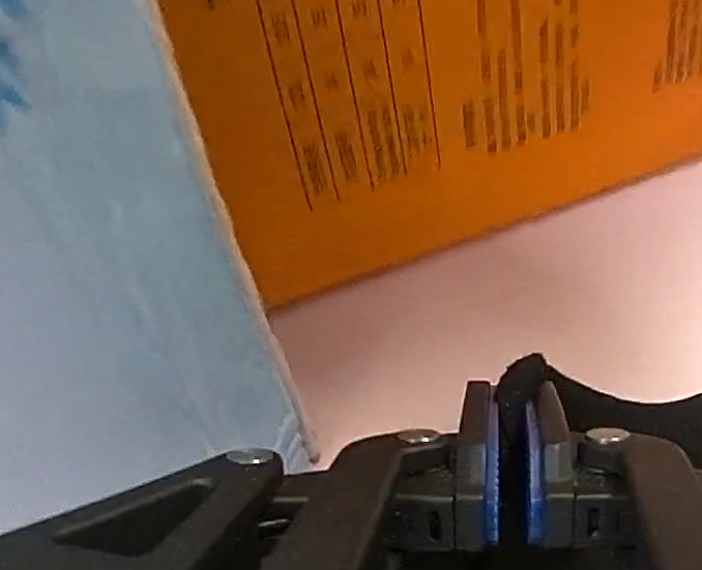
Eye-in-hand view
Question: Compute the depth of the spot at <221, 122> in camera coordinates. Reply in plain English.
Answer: The spot at <221, 122> appears at a camera distance of 8.1 in.

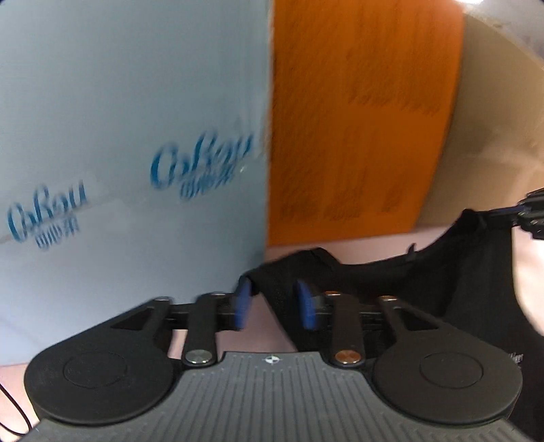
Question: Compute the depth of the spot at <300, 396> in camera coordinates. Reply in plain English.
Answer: The spot at <300, 396> appears at a camera distance of 1.8 in.

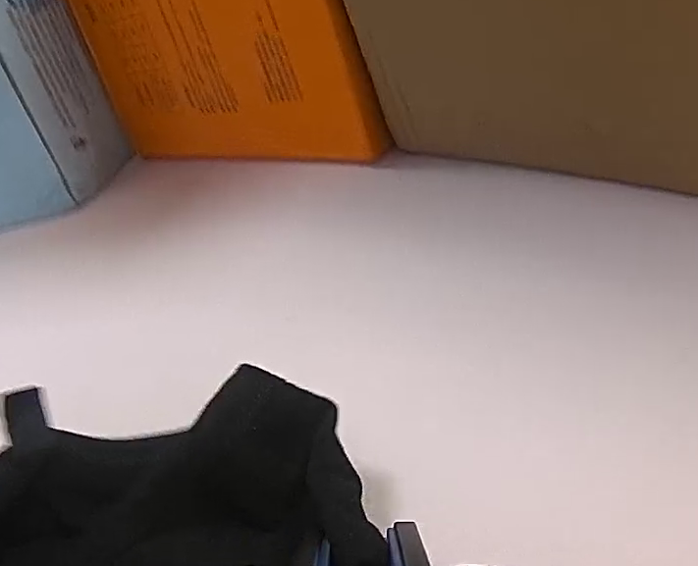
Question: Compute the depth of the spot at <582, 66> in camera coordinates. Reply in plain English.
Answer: The spot at <582, 66> appears at a camera distance of 10.2 in.

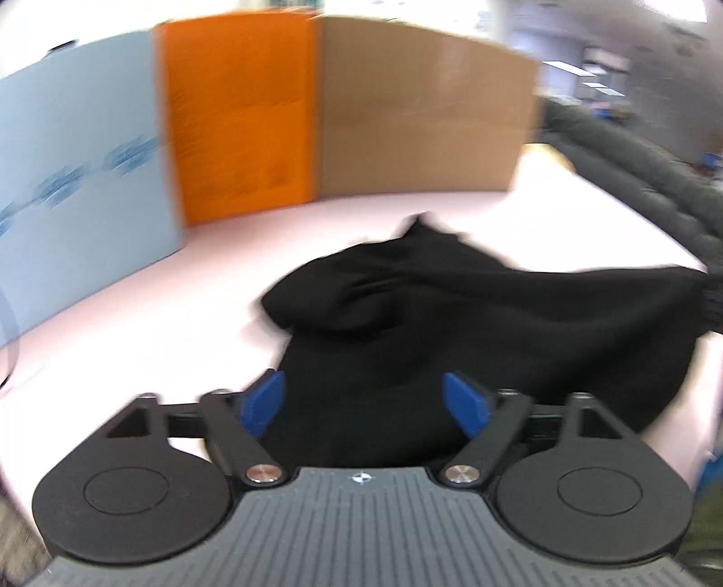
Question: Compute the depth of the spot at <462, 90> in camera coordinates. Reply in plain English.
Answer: The spot at <462, 90> appears at a camera distance of 17.0 in.

